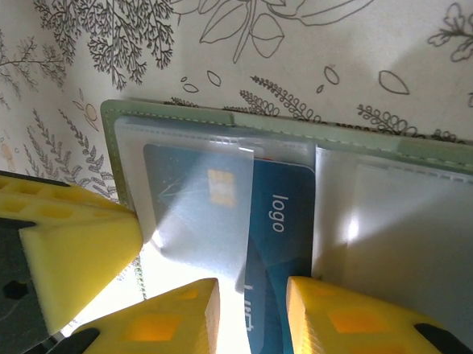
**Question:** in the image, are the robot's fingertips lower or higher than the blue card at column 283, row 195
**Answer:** lower

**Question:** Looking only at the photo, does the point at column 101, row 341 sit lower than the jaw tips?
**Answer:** yes

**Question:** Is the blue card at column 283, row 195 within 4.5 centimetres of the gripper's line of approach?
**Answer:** yes

